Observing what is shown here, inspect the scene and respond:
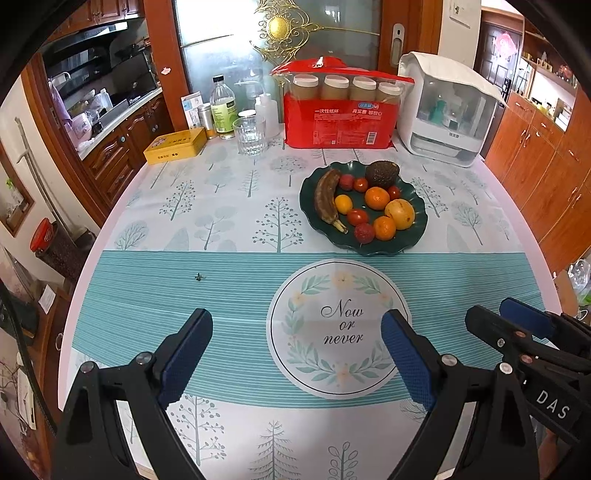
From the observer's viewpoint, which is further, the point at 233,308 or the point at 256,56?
the point at 256,56

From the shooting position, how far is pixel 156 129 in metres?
1.487

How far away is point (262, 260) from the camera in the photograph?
354 mm

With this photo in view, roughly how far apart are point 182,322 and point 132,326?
0.101 metres

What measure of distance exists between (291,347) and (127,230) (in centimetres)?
42.5

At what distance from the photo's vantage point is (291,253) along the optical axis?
360 mm

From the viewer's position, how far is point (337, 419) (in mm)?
218

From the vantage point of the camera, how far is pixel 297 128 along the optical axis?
1.592ft

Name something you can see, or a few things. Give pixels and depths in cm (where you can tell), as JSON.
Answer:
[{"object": "yellow fruit", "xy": [399, 214], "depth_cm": 34.2}, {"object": "white appliance", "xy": [448, 110], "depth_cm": 40.9}, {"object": "brown banana", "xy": [327, 197], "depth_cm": 37.9}, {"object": "avocado", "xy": [382, 172], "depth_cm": 39.1}, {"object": "yellow tin", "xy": [175, 144], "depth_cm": 52.3}, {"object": "glass", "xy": [250, 134]}]

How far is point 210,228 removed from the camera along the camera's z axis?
396 mm

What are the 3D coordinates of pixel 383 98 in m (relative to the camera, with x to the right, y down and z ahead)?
(0.210, -0.355, 0.414)

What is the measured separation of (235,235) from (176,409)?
0.296 meters

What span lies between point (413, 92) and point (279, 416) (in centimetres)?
69.9

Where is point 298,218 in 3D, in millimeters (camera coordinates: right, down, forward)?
(7, -56, 402)

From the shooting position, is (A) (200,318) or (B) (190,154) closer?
(A) (200,318)

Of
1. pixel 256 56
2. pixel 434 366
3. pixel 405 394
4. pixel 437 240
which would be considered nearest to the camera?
pixel 434 366

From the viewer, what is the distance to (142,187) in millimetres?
496

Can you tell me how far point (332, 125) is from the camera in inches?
18.82
